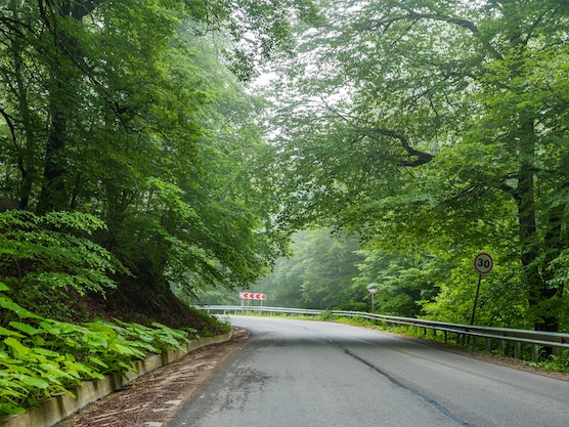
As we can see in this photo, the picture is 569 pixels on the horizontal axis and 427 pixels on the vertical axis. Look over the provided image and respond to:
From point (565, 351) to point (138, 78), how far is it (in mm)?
11557

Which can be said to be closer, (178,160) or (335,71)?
(178,160)

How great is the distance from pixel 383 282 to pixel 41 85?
81.4 ft

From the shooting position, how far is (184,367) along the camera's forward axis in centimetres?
789

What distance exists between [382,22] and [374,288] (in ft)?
52.7

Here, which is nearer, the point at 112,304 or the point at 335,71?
the point at 112,304

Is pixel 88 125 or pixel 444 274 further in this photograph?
pixel 444 274

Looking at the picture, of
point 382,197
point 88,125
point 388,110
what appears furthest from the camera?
point 388,110

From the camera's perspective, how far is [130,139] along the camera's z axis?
7.83 metres

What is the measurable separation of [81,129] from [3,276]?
2.83 m

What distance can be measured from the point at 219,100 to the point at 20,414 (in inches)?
657

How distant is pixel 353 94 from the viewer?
48.5 ft

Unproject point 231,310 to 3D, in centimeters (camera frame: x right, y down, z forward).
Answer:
(-543, 1002, 4314)

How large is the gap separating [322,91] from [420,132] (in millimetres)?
3599

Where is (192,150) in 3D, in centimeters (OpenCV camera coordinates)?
(-186, -128, 847)

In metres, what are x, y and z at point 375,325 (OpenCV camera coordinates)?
(5.03, 6.21, 23.40)

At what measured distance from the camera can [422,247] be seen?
629 inches

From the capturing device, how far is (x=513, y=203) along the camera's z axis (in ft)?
44.5

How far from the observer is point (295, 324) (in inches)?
1022

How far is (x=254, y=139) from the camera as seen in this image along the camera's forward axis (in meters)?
17.0

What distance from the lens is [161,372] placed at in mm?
7375

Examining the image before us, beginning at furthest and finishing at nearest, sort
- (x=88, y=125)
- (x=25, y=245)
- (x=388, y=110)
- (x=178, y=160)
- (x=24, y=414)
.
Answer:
1. (x=388, y=110)
2. (x=178, y=160)
3. (x=88, y=125)
4. (x=25, y=245)
5. (x=24, y=414)

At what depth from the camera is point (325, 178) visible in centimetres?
1350
